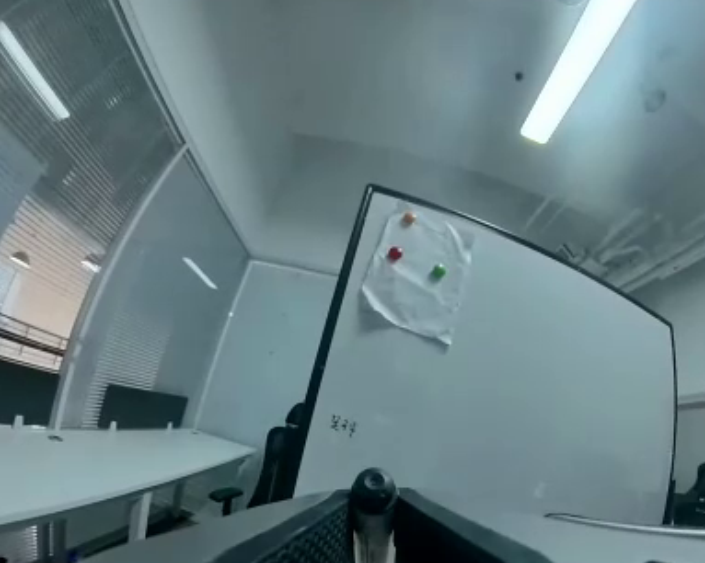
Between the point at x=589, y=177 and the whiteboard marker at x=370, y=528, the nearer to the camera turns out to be the whiteboard marker at x=370, y=528.
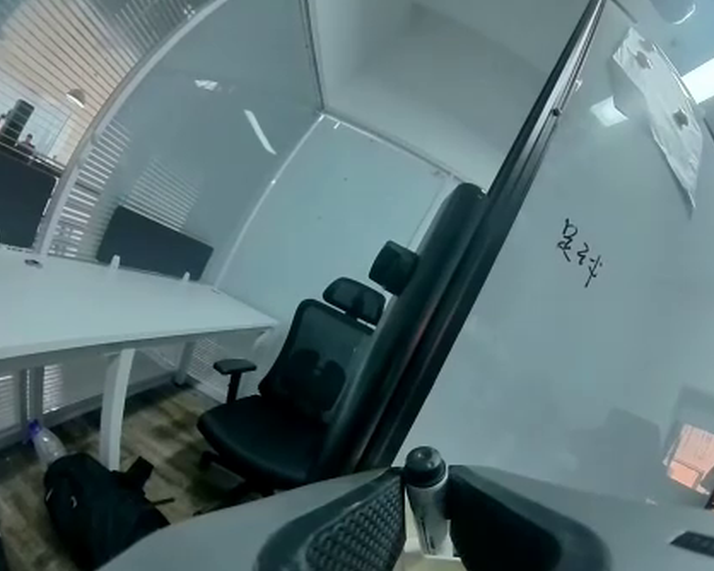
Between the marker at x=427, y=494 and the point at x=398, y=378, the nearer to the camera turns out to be the marker at x=427, y=494.
